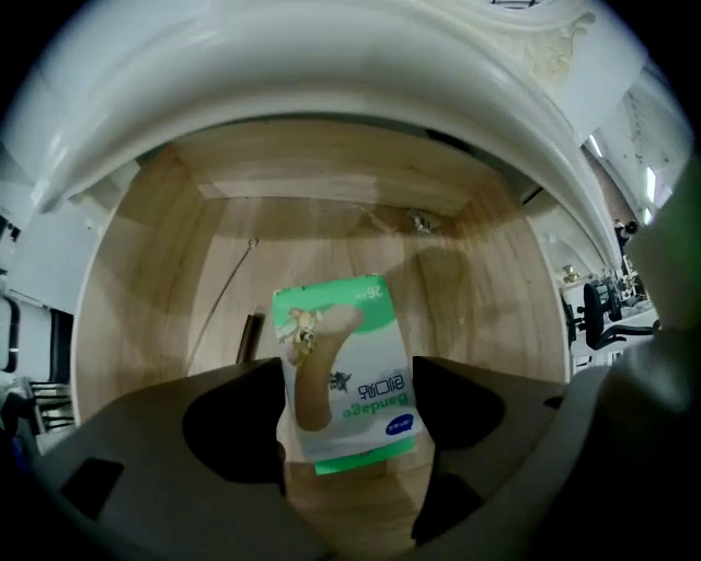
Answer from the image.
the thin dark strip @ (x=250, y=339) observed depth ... 14.3 centimeters.
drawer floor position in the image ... (x=209, y=275)
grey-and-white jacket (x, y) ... Not in frame.
